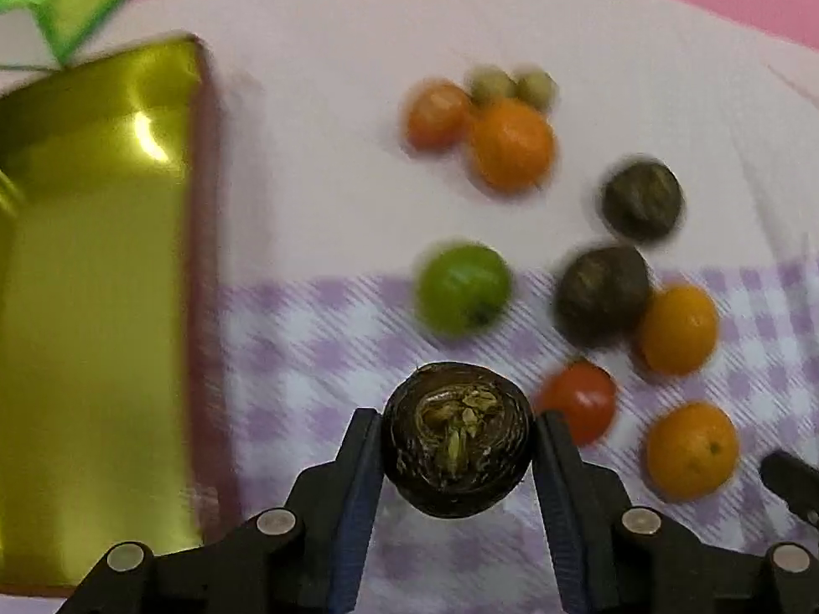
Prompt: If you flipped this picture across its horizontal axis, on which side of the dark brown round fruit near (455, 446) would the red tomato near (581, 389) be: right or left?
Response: right

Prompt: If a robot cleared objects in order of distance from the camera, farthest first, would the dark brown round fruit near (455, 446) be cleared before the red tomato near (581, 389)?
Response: no

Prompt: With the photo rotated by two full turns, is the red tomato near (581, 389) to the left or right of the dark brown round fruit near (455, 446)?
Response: right

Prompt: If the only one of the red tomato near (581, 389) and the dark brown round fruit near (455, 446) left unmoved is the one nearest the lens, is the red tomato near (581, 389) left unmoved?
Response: no

